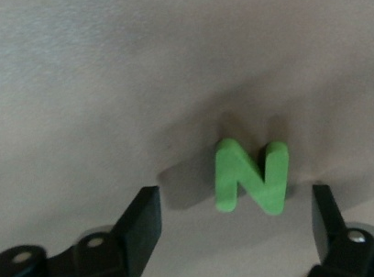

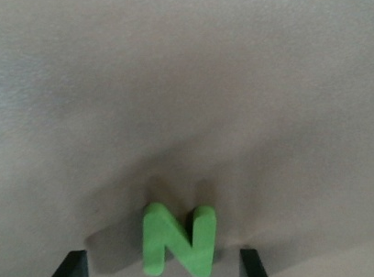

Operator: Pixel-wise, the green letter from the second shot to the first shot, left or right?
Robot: Right.
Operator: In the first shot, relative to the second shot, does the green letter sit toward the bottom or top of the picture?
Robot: Top.
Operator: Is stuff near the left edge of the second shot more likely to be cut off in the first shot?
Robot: No.
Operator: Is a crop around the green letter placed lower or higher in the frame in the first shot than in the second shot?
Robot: Higher.
